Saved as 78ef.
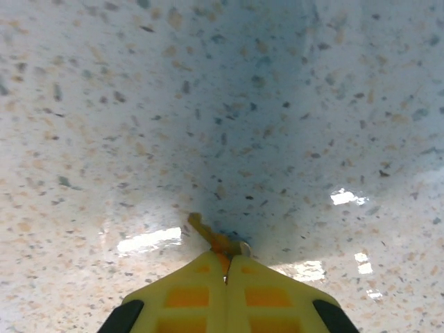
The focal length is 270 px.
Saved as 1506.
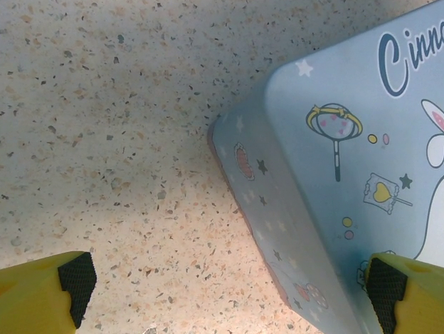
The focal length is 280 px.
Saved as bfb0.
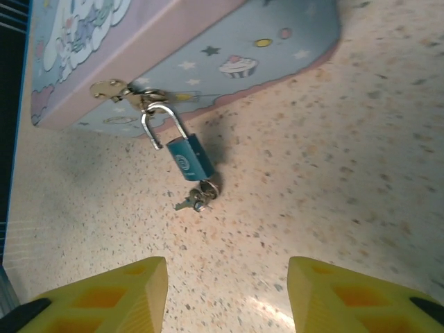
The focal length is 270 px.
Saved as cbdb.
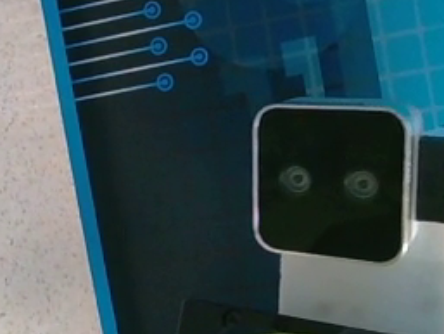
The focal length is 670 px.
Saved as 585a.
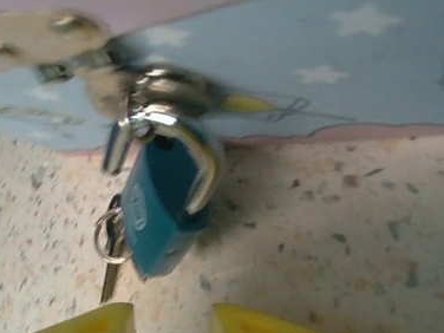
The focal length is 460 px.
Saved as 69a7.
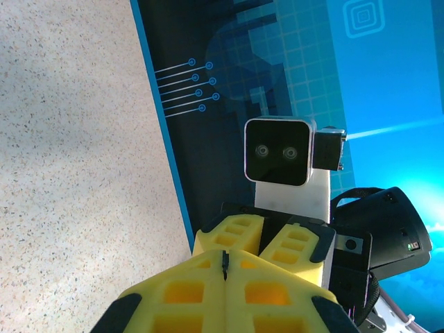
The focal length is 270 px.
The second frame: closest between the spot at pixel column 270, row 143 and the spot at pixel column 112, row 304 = The spot at pixel column 270, row 143
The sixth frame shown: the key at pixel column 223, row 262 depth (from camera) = 7.9 cm
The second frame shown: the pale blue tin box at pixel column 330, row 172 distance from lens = 8.9 cm
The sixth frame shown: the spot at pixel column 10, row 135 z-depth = 25.7 cm
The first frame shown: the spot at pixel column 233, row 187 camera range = 8.5 cm
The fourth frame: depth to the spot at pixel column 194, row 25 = 67.5 cm
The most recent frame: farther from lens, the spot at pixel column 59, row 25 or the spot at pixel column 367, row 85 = The spot at pixel column 367, row 85
